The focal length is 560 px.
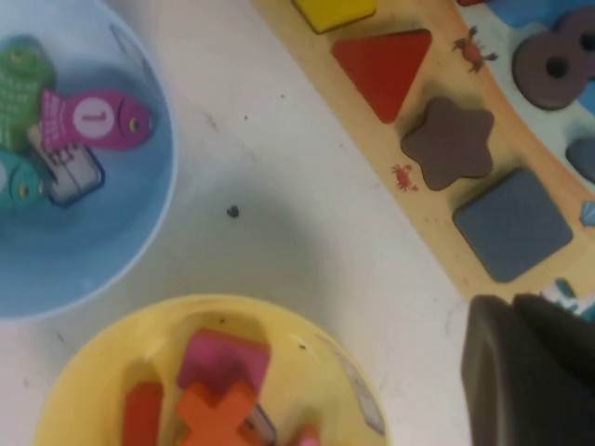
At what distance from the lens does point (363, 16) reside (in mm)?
225

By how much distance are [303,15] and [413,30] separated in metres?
0.045

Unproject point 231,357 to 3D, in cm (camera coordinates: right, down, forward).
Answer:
(-2.3, 5.2, 22.7)

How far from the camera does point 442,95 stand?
0.228 metres

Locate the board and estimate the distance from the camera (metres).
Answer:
(418,199), 0.232 metres

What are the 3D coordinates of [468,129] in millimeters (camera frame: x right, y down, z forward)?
(71, -40, 225)

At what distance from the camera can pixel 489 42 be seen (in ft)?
0.740

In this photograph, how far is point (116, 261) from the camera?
0.729 feet

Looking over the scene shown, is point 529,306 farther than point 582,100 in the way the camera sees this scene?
No

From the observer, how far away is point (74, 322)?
0.797 feet

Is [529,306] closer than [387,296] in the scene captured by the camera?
Yes

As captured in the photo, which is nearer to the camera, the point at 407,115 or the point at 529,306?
the point at 529,306

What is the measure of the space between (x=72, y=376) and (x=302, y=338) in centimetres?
8.9

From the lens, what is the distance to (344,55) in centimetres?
22.8

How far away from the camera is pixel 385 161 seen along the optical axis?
0.232m

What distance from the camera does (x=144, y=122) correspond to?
0.232 metres

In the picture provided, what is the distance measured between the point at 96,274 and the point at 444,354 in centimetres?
14.6
